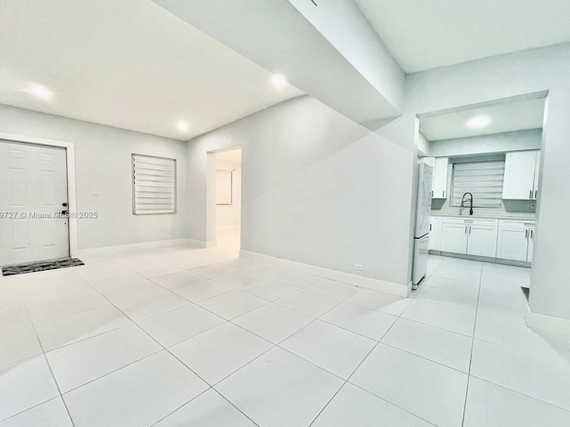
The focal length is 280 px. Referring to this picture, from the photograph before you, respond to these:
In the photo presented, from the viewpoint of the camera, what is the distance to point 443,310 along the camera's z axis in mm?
3045

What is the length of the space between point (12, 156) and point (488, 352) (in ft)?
22.1

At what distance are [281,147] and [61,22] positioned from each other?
9.82 feet

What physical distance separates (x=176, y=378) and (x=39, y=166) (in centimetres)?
482

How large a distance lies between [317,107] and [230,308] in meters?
3.09

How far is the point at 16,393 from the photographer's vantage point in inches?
68.8

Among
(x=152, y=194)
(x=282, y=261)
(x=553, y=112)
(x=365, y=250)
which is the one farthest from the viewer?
(x=152, y=194)

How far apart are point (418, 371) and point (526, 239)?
4.28 meters

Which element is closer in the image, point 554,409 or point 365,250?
point 554,409

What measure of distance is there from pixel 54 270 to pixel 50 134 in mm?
2346

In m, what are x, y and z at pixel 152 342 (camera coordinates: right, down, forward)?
(-1.11, 1.09, 2.31)

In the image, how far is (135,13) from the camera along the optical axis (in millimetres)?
2424

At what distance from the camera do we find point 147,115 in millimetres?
4878

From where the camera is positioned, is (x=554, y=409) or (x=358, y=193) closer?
(x=554, y=409)

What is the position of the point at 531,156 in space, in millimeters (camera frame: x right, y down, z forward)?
(4389, -1008, 4939)

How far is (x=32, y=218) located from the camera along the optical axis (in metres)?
4.63

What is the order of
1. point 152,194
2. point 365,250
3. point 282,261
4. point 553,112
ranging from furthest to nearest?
point 152,194 > point 282,261 > point 365,250 > point 553,112

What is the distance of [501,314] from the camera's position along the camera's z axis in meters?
2.95

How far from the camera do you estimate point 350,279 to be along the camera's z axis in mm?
3836

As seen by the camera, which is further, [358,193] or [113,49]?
[358,193]

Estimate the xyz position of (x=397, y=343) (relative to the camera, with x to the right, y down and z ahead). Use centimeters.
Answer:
(97, 112, 237)

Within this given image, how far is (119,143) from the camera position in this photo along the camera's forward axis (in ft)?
18.3

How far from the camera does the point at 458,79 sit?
298cm
